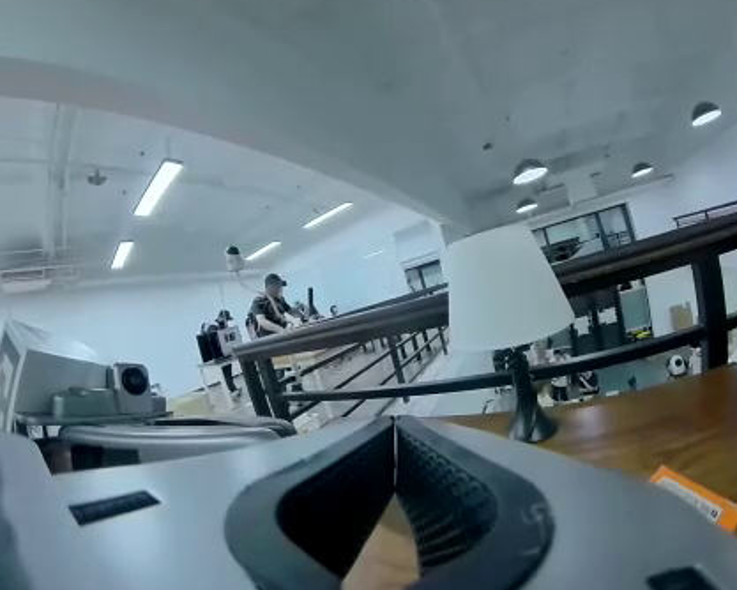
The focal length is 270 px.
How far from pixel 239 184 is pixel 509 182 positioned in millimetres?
5034

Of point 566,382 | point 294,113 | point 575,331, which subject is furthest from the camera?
point 575,331

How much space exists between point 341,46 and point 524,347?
2936mm

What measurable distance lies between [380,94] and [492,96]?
1.471 metres

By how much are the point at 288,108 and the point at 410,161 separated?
1920 millimetres

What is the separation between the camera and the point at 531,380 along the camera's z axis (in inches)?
15.44

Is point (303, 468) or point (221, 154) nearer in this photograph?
point (303, 468)

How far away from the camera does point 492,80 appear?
98.30 inches

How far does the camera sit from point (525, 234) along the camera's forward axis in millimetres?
354

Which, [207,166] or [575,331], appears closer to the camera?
[207,166]

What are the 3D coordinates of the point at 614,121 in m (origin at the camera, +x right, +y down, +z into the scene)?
(4.116, -3.038, 2.982)

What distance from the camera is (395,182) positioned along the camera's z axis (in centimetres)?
284.5

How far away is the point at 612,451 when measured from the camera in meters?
0.260

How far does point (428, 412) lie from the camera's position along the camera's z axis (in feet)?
6.371

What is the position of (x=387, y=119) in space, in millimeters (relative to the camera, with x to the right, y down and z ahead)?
(185, -2008, 2736)

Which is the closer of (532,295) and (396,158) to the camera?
(532,295)

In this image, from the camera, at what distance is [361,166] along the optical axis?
2.325 m

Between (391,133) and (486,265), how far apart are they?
10.027 feet

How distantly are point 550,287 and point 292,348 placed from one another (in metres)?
0.791

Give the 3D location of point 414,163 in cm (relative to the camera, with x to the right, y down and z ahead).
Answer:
(57.8, -173.5, 327.3)

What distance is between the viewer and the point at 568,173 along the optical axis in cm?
450.4

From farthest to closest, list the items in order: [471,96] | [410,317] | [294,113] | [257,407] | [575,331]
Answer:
[575,331] → [471,96] → [294,113] → [257,407] → [410,317]

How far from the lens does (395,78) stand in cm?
241.4
